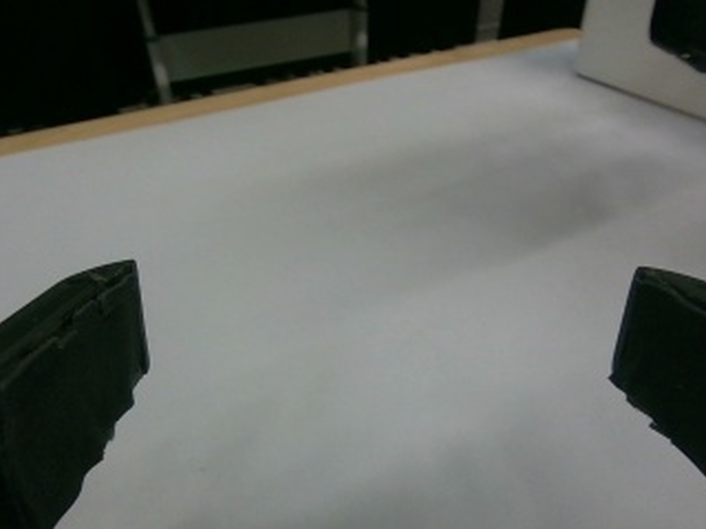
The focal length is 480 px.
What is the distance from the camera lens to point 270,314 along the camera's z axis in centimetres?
22.1

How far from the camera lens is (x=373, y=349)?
8.06 inches

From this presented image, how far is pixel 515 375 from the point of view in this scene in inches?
7.65

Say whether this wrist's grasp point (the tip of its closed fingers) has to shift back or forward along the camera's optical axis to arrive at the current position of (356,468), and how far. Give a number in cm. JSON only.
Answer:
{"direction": "forward", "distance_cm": 4.9}

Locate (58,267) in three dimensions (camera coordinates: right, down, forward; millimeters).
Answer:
(-156, 2, 246)

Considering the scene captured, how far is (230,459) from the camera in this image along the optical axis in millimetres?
165

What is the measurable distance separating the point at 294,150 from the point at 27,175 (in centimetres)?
18.8

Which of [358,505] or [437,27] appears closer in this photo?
[358,505]

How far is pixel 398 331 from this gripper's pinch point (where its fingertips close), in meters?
0.102

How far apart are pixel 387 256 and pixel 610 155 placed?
0.660 feet

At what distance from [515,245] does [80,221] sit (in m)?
0.252

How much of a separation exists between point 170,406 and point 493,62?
479 mm

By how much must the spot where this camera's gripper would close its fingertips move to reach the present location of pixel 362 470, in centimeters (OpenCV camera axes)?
(-0.2, 6.2, 4.9)

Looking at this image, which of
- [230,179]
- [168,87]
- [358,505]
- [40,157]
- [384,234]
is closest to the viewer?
[358,505]

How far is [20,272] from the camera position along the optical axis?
0.797 ft

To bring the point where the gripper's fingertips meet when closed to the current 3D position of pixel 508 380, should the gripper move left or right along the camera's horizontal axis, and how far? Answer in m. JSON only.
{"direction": "right", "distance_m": 0.056}

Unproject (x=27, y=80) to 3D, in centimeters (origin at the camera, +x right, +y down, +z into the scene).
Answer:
(-107.1, -60.7, 152.6)

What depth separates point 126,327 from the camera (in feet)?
0.265

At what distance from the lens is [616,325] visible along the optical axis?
216 mm

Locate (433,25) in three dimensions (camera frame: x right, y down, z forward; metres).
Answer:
(0.402, -1.203, 2.416)

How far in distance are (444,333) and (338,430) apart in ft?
0.217

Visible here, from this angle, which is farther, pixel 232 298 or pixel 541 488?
pixel 232 298

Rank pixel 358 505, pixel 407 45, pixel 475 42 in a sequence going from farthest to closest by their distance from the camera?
pixel 475 42 → pixel 407 45 → pixel 358 505

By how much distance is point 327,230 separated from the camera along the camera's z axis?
0.272m

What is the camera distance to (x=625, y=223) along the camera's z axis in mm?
278

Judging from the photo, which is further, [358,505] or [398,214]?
[398,214]

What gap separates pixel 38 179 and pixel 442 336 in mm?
293
